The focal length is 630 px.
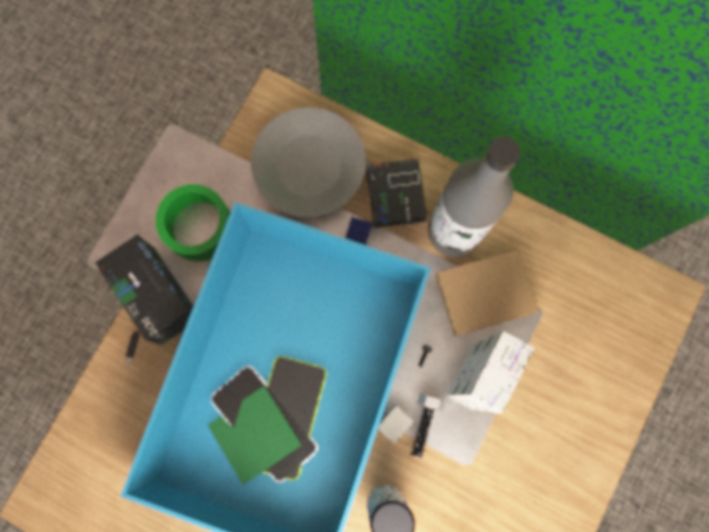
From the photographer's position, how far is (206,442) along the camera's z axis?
33.38 inches

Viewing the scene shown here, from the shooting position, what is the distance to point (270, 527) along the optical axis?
31.68 inches

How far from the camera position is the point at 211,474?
0.84 meters

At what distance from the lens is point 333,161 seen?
0.93 m

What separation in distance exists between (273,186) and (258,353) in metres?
0.24

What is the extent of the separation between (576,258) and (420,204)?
0.776ft

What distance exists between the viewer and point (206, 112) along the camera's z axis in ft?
5.24

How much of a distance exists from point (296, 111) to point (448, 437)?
0.51m

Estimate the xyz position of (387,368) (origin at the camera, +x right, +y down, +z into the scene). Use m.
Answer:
(0.045, 0.143, 0.871)

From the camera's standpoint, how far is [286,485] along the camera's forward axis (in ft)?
2.75

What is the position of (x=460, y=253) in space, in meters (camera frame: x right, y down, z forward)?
(0.148, -0.018, 0.888)

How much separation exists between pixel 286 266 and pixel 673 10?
0.56m

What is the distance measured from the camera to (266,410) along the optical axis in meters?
0.84

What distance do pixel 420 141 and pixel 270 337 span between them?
642 millimetres

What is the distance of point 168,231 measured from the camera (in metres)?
0.87

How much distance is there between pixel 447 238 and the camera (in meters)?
0.83

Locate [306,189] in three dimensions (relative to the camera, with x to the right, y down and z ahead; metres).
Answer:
(-0.070, -0.111, 0.921)
